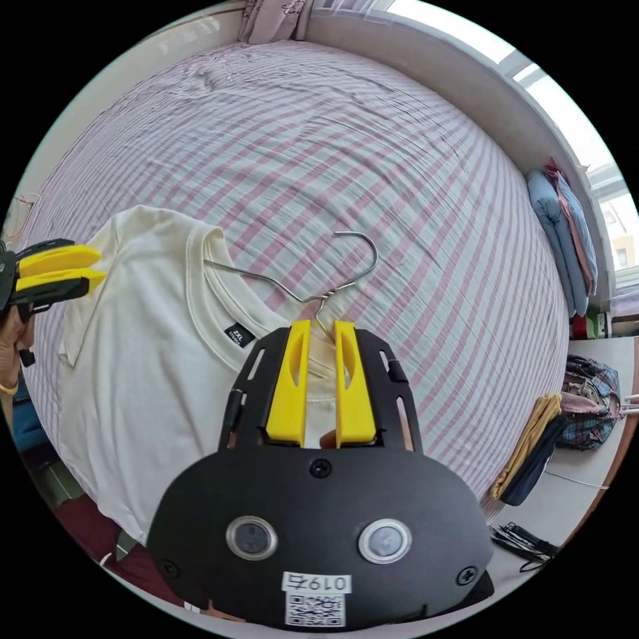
The spot at pixel x=347, y=202 appears at a camera distance of 18 centimeters.
The camera sees the spot at pixel x=321, y=201 at a depth of 18 centimeters.
The z-distance from the camera to the spot at pixel x=267, y=213 is 17 centimeters.
The spot at pixel x=385, y=249 sits 19 centimeters from the camera.
